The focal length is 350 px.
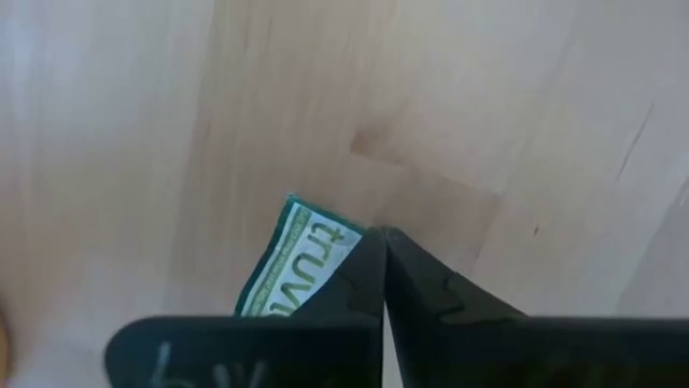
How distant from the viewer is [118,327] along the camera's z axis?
112 millimetres

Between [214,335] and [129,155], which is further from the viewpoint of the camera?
[129,155]

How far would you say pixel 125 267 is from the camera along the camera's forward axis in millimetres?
106

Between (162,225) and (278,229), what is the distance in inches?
1.35

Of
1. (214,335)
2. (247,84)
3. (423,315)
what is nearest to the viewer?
(214,335)

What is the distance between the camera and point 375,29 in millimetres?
84

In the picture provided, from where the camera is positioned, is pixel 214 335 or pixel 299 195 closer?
pixel 214 335

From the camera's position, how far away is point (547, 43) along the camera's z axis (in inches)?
3.24

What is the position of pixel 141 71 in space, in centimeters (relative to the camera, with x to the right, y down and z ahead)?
(-5.2, -3.1, 9.0)

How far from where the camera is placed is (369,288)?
71 millimetres

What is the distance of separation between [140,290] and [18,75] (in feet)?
0.220

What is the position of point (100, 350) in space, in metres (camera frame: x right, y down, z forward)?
(-0.081, 0.053, 0.115)

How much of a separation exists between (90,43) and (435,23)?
87mm

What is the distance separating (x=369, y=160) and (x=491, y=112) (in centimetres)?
3.3

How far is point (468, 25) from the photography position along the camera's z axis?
3.24 inches

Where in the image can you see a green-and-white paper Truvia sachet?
(293, 262)

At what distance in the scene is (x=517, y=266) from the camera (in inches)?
3.86

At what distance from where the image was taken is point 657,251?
94mm
